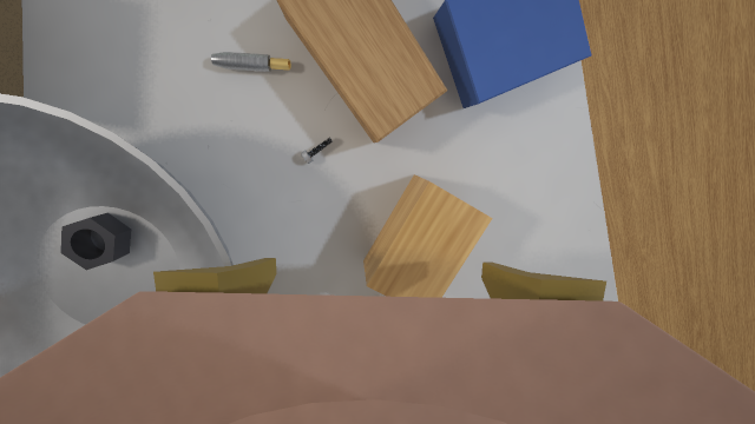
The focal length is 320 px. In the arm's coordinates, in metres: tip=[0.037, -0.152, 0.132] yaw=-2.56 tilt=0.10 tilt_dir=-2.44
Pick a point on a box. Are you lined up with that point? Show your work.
Box: pixel (507, 42)
Going straight down, the gripper lands at: (370, 234)
Gap right in the image ≈ 0.067 m
Gap up in the image ≈ 0.107 m
Image right, in the arm's axes = (cos(yaw), sin(yaw)) = (cos(-2.56), sin(-2.56)) = (-0.836, -0.549)
Image up, in the arm's axes = (-sin(yaw), cos(yaw)) = (0.549, -0.836)
Move = gap right × image right + gap up × image up = 0.067 × (-0.836, -0.549) + 0.107 × (0.549, -0.836) = (0.003, -0.126) m
Goal = tip + move = (0.037, -0.152) + (0.003, -0.126) = (0.040, -0.278) m
Length of the move = √(0.003² + (-0.126)²) = 0.126 m
Lined up (within 0.02 m)? 0.126 ≥ 0.02, so no
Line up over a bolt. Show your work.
Bolt: pixel (315, 150)
Going straight down, the gripper lands at: (370, 234)
Gap right in the image ≈ -0.032 m
Gap up in the image ≈ 0.052 m
Image right, in the arm's axes = (cos(yaw), sin(yaw)) = (cos(-2.56), sin(-2.56)) = (-0.836, -0.549)
Image up, in the arm's axes = (-sin(yaw), cos(yaw)) = (0.549, -0.836)
Move = gap right × image right + gap up × image up = -0.032 × (-0.836, -0.549) + 0.052 × (0.549, -0.836) = (0.055, -0.026) m
Goal = tip + move = (0.037, -0.152) + (0.055, -0.026) = (0.092, -0.178) m
Length of the move = √(0.055² + (-0.026)²) = 0.061 m
Lined up to begin with (within 0.02 m)? 0.061 ≥ 0.02, so no
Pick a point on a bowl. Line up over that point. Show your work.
Bowl: pixel (76, 187)
Going straight down, the gripper lands at: (370, 234)
Gap right in the image ≈ -0.161 m
Gap up in the image ≈ 0.030 m
Image right, in the arm's axes = (cos(yaw), sin(yaw)) = (cos(-2.56), sin(-2.56)) = (-0.836, -0.549)
Image up, in the arm's axes = (-sin(yaw), cos(yaw)) = (0.549, -0.836)
Move = gap right × image right + gap up × image up = -0.161 × (-0.836, -0.549) + 0.030 × (0.549, -0.836) = (0.151, 0.063) m
Goal = tip + move = (0.037, -0.152) + (0.151, 0.063) = (0.188, -0.089) m
Length of the move = √(0.151² + 0.063²) = 0.164 m
Lined up to begin with (within 0.02 m)? 0.164 ≥ 0.02, so no
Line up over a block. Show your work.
Block: pixel (424, 243)
Going straight down, the gripper lands at: (370, 234)
Gap right in the image ≈ 0.025 m
Gap up in the image ≈ 0.006 m (measured in the arm's xy plane; from this camera angle, the point appears below the landing spot)
Image right, in the arm's axes = (cos(yaw), sin(yaw)) = (cos(-2.56), sin(-2.56)) = (-0.836, -0.549)
Image up, in the arm's axes = (-sin(yaw), cos(yaw)) = (0.549, -0.836)
Move = gap right × image right + gap up × image up = 0.025 × (-0.836, -0.549) + 0.006 × (0.549, -0.836) = (-0.018, -0.019) m
Goal = tip + move = (0.037, -0.152) + (-0.018, -0.019) = (0.019, -0.171) m
Length of the move = √((-0.018)² + (-0.019)²) = 0.026 m
Lined up to begin with (within 0.02 m)? 0.026 ≥ 0.02, so no
